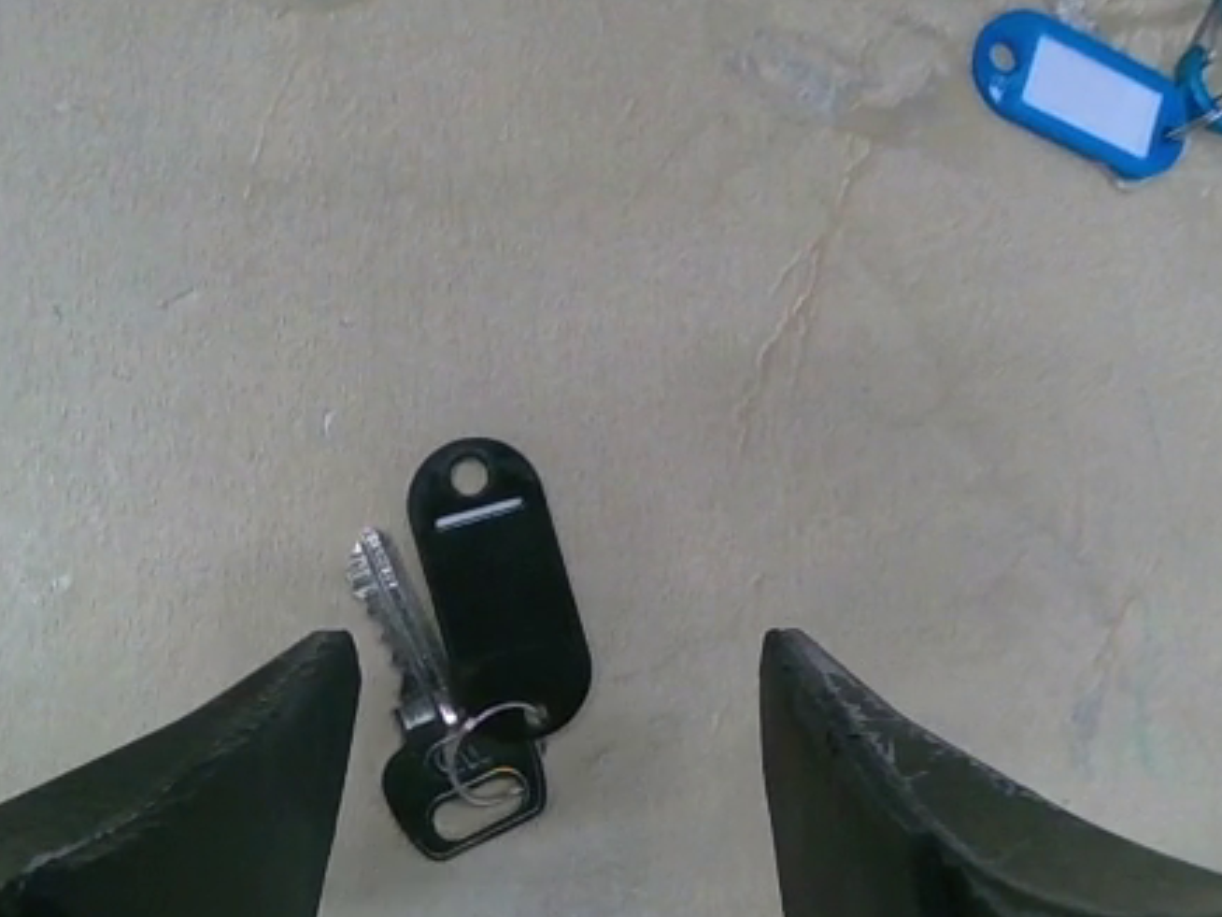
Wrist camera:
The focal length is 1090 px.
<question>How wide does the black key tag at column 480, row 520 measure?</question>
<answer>Roughly 0.021 metres.</answer>
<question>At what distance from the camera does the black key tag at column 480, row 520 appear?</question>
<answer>Roughly 0.174 metres.</answer>
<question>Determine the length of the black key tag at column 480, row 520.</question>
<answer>Roughly 0.048 metres.</answer>
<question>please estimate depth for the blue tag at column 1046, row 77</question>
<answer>Roughly 0.210 metres.</answer>
